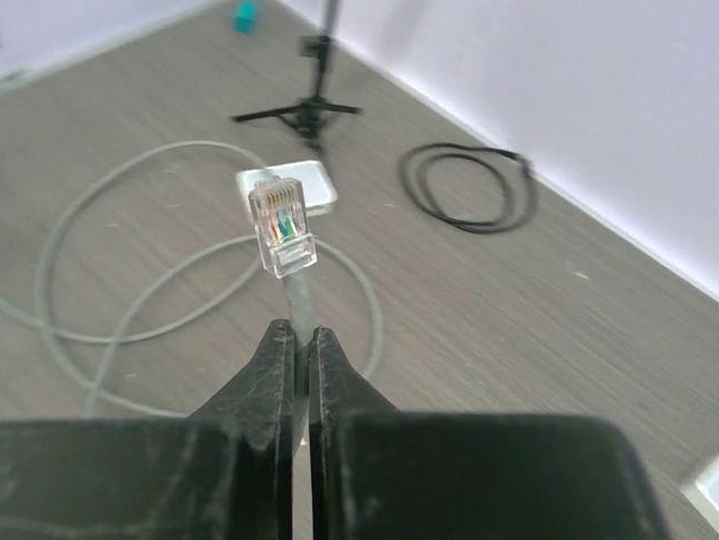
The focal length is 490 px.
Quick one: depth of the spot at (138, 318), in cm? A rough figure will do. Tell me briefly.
The depth of the spot at (138, 318) is 47 centimeters.
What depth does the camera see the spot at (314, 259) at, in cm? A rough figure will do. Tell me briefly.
The spot at (314, 259) has a depth from the camera of 12 centimeters.
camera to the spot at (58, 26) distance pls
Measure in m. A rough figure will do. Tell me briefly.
The estimated depth of the spot at (58, 26) from the camera is 0.68 meters.
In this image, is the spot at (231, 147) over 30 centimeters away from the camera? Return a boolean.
true
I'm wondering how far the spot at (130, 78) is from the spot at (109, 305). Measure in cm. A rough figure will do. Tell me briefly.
Between the spot at (109, 305) and the spot at (130, 78), the distance is 36 centimeters.
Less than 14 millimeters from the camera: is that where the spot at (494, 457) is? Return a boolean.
false
